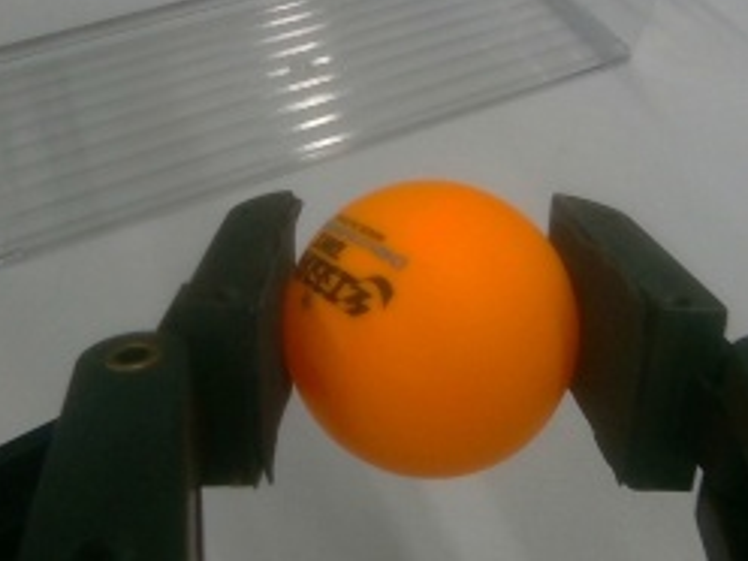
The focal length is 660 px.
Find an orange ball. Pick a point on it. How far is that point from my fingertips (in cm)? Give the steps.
Where the fingertips would meet: pixel (412, 237), depth ≈ 11.2 cm
Orange ball: pixel (429, 318), depth ≈ 6.3 cm
Ahead = object depth - fingertip depth = 6.3 - 11.2 = -4.9 cm
Right of the fingertips ≈ -0.2 cm
Down from the fingertips ≈ 0.5 cm
Straight-line distance = √(ahead² + right² + down²) = √((-4.9)² + (-0.2)² + 0.5²) = 4.9 cm
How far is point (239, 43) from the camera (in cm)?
26.1
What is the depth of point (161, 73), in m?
0.25
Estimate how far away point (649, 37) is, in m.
0.27
